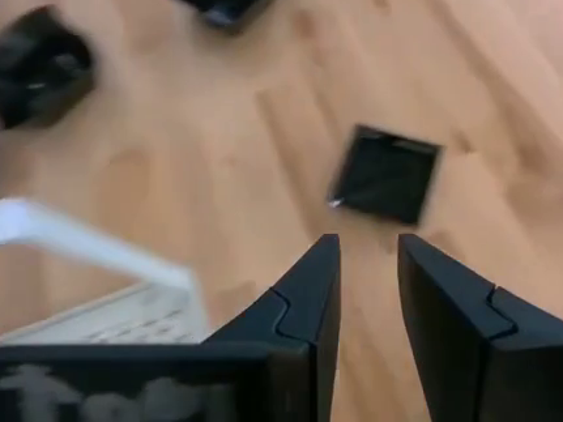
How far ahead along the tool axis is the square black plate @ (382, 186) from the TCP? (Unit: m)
0.172 meters.
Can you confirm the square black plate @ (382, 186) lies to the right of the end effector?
Yes.
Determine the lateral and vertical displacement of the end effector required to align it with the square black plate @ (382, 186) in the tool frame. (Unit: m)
Right: 0.018 meters, down: 0.046 meters.
